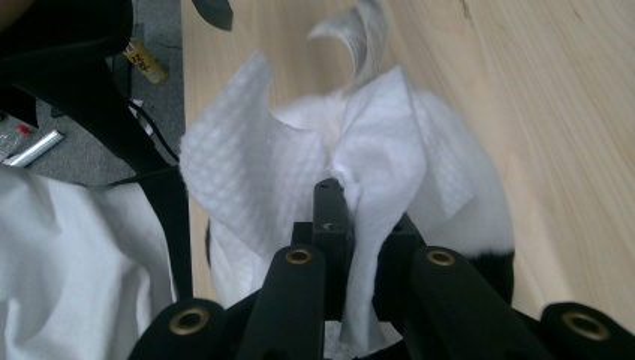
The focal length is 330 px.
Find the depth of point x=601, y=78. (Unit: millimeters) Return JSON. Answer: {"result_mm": 244}
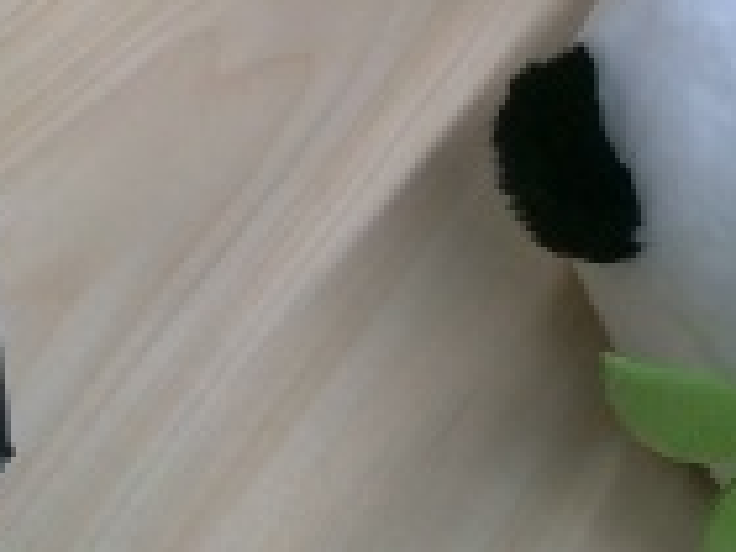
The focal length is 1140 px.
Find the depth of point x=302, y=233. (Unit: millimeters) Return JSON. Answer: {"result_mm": 236}
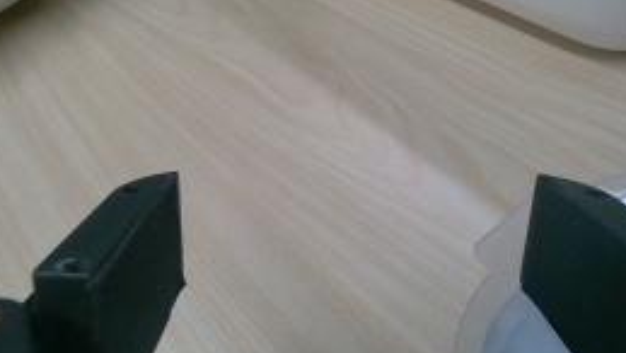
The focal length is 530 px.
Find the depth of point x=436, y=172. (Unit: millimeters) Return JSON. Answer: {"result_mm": 199}
